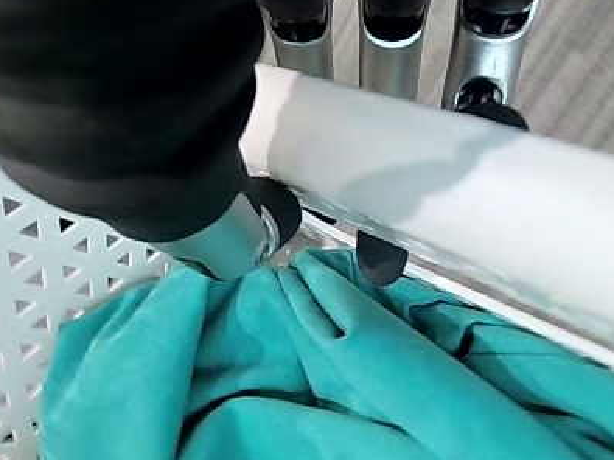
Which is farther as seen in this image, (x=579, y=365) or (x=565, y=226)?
(x=579, y=365)

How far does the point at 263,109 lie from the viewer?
0.12m

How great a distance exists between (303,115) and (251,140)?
0.050ft

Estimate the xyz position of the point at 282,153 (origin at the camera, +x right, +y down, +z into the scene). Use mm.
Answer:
(-6, -18, 119)

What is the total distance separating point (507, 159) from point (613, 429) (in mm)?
84

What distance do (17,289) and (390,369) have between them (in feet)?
0.37

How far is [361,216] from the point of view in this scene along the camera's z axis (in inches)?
4.49

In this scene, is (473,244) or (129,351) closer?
(473,244)

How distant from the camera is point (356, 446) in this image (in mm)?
143

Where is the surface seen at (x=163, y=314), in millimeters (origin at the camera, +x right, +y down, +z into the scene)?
(-47, 28, 165)

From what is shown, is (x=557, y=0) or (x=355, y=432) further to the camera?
(x=557, y=0)

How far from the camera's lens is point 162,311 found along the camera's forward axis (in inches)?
6.50

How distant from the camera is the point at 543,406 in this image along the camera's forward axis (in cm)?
13.3

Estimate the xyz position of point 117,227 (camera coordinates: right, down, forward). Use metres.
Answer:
(-0.031, 0.000, 0.082)

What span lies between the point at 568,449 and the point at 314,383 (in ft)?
0.24

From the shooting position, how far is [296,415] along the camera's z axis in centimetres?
15.2

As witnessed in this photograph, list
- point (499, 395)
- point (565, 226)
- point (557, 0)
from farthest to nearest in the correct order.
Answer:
1. point (557, 0)
2. point (499, 395)
3. point (565, 226)

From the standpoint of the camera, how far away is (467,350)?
0.15 meters

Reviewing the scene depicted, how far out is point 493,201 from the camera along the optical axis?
0.312ft

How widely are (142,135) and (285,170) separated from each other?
6.1 cm

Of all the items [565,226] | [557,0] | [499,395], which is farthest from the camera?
[557,0]

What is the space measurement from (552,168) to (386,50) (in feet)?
0.17

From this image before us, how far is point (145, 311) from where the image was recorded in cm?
16.7
